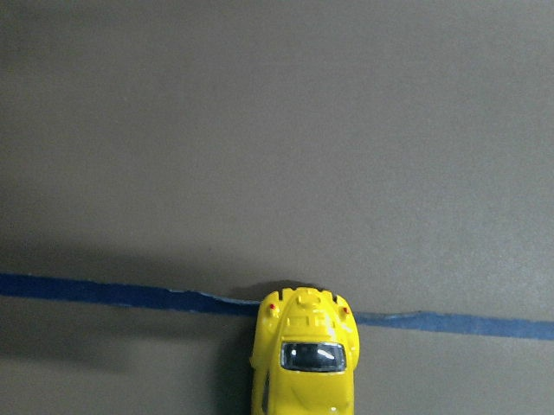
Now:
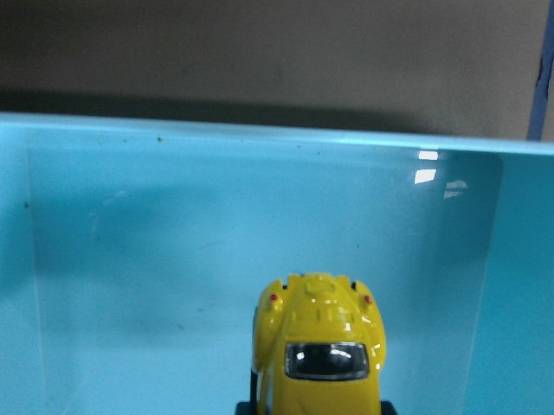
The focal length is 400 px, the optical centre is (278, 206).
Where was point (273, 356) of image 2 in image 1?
moved
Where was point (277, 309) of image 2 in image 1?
moved
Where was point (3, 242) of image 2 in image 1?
out of view
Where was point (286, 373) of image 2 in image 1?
moved
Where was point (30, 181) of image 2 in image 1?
out of view
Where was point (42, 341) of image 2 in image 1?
out of view
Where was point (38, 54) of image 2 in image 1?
out of view
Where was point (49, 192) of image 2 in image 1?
out of view
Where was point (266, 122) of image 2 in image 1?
out of view
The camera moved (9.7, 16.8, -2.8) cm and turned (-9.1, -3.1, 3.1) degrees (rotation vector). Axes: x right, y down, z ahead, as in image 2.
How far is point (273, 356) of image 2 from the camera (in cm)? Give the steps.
Same point in image 1: it moved, so can't triangulate
Estimated depth ≈ 12.5 cm
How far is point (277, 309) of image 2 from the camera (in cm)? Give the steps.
Same point in image 1: it moved, so can't triangulate
Estimated depth ≈ 13.3 cm
